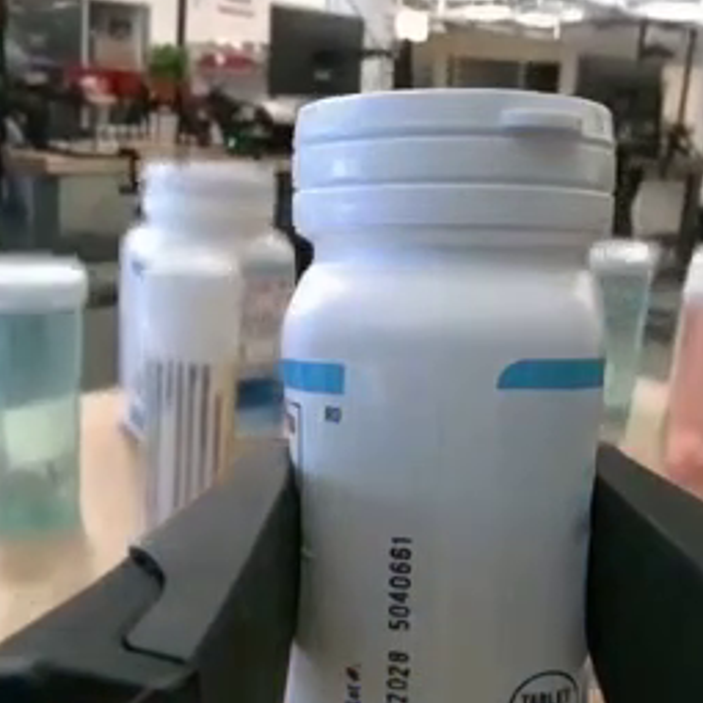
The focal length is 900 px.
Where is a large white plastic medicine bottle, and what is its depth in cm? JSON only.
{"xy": [442, 450], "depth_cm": 8.7}
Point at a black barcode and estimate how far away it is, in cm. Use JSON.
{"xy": [191, 376], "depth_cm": 24.3}
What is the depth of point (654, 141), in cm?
534.5
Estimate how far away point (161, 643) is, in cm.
6.0
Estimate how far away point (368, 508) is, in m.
0.09
